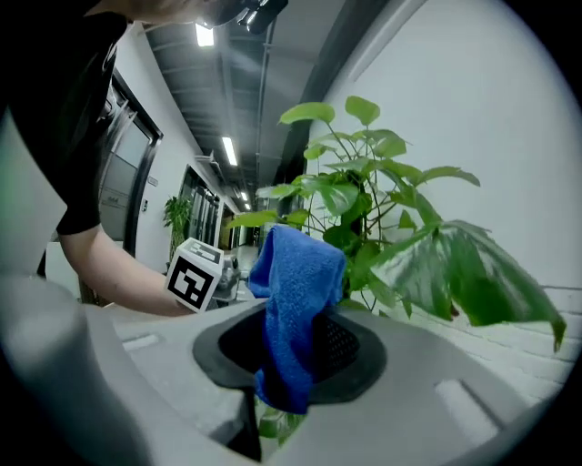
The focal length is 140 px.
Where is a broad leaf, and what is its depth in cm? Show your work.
Position in the image: (253, 218)
Edge pixels: (230, 222), (276, 216)
Apparent size = √((276 - 230)² + (222 - 216)²) = 46 px
Real size ≈ 16.2 cm
Depth = focal length × real size / apparent size = 140 × 16.2 / 46 = 49.3 cm
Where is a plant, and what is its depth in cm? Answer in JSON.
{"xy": [178, 207], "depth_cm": 205.9}
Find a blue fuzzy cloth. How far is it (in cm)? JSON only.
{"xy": [297, 270], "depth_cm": 8.5}
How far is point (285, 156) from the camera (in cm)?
320.7
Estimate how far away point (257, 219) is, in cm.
47.6
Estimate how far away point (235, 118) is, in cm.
208.7
